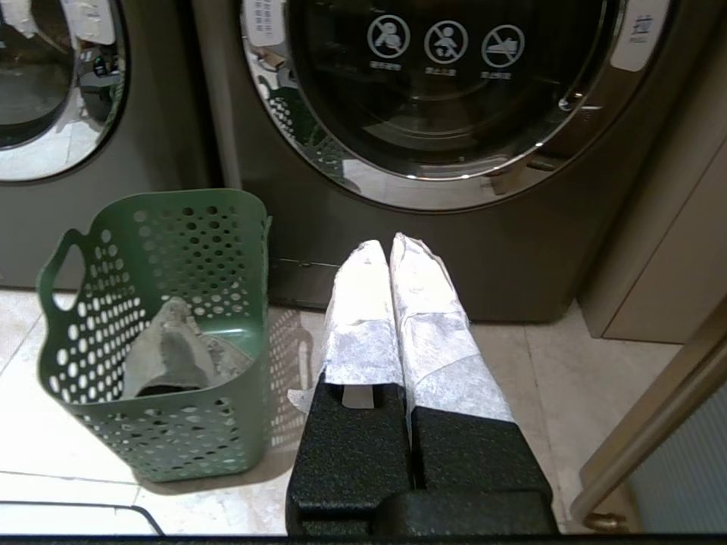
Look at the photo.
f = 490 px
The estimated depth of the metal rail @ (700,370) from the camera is 457 millimeters.
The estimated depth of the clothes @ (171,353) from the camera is 784 millimeters.
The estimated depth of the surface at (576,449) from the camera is 848 millimeters.
